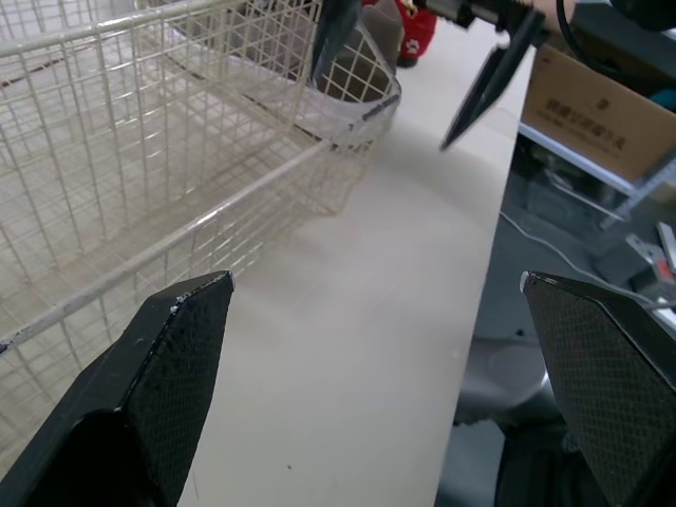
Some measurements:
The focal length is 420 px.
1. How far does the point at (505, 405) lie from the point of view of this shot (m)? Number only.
0.411
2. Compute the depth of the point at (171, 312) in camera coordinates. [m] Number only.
0.069
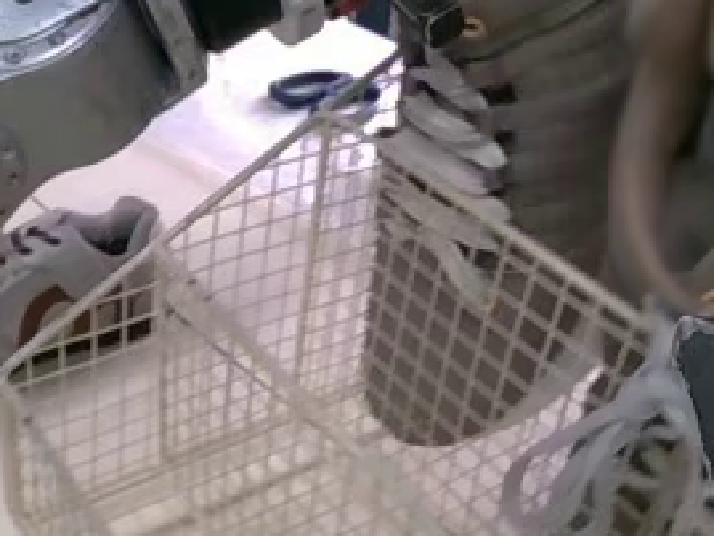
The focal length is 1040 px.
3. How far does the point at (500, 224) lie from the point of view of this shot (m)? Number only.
0.291
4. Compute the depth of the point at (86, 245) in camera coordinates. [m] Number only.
0.488
